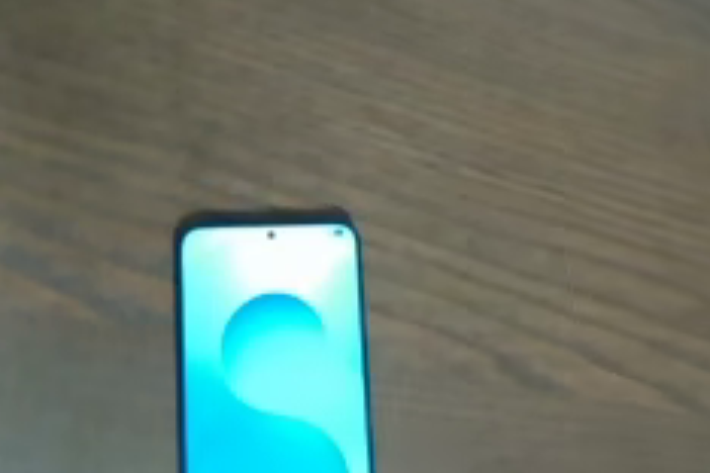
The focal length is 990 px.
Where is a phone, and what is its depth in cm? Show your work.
Pixel: (271, 356)
Edges: (179, 428), (370, 423)
Span in pixels = sqrt((370 - 179)^2 + (428 - 423)^2) = 191 px
True span: about 7.4 cm
Distance = focal length * true span / span in pixels = 990 * 7.4 / 191 = 38.4 cm
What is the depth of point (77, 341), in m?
0.361
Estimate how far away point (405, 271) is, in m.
0.418
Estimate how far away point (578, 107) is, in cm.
47.2
